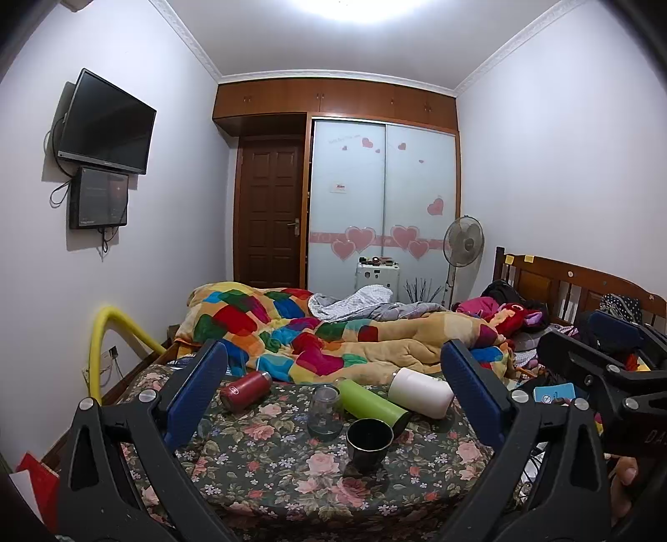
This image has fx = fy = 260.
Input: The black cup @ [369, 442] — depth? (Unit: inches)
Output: I'd estimate 13.9 in.
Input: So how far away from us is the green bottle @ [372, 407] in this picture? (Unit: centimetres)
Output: The depth is 43.1 cm.
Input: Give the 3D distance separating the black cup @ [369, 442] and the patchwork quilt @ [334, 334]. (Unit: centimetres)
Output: My estimate is 66.5 cm.
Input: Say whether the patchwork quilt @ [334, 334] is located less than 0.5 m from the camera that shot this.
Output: no
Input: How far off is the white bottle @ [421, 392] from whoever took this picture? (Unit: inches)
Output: Estimated at 17.7 in.
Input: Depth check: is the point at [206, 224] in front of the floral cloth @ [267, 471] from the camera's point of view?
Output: no
